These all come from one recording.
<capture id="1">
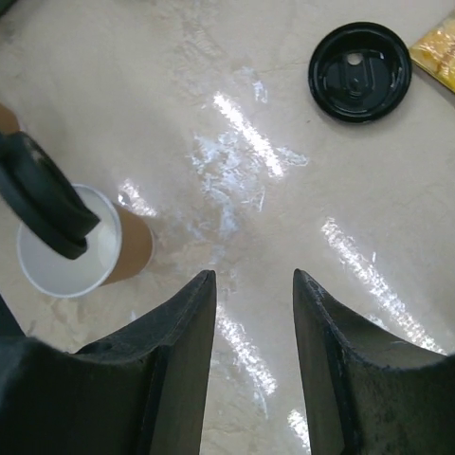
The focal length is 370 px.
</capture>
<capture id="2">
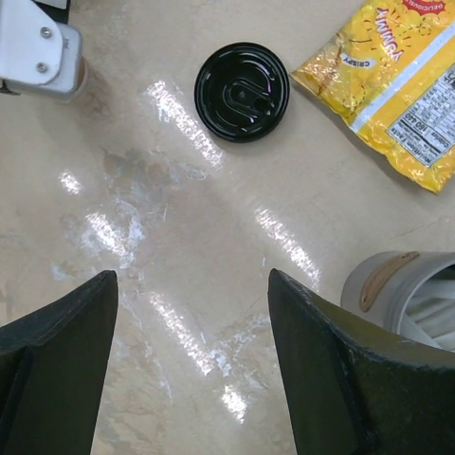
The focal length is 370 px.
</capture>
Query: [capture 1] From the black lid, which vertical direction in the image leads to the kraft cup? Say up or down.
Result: Down.
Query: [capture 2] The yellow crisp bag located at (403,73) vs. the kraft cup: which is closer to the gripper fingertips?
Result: The kraft cup.
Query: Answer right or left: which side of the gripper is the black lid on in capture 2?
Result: Right.
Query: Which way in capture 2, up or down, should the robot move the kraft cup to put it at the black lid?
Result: Up.
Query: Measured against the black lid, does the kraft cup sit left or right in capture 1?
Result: Left.
